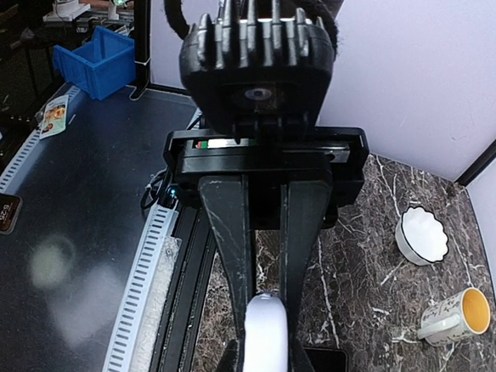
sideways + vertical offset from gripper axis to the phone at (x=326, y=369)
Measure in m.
0.097 meters right, 0.319 meters down.
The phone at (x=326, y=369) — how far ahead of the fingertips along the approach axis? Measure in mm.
Approx. 188 millimeters.
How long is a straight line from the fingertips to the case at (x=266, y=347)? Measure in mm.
Approx. 27 millimeters.
